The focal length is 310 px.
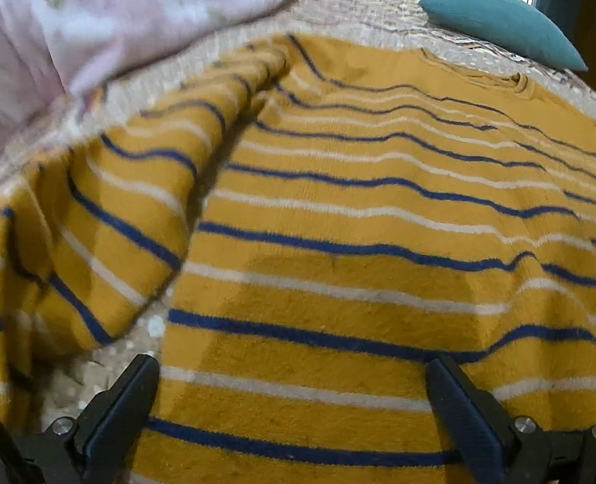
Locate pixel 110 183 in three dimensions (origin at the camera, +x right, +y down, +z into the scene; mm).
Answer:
(-101, -34, 147)

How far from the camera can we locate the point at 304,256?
0.12 metres

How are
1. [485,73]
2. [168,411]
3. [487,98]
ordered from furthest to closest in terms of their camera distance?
[485,73]
[487,98]
[168,411]

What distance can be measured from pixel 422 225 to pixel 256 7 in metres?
0.58

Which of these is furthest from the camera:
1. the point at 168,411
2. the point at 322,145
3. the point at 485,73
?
the point at 485,73

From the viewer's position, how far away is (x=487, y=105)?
8.51 inches

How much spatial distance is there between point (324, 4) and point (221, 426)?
92.5 cm

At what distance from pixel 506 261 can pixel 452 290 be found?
34mm

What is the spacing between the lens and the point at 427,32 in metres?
0.47

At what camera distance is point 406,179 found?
0.480 ft

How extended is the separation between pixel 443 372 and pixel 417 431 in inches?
0.82

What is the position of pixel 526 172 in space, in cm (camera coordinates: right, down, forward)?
(13.7, -4.5, 14.8)

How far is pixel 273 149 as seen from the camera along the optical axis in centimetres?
16.8

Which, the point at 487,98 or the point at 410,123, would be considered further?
the point at 487,98

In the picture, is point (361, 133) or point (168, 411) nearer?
point (168, 411)

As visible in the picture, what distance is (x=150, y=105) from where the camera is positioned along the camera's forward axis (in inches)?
9.08

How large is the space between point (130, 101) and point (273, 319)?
0.851 feet

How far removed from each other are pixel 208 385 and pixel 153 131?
14.2 centimetres

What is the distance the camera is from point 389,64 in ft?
0.87

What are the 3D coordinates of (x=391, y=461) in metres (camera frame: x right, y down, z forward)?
(0.029, 0.066, 0.075)

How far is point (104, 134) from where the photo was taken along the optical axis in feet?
0.57

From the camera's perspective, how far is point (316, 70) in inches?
9.47

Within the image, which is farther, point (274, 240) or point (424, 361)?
point (274, 240)
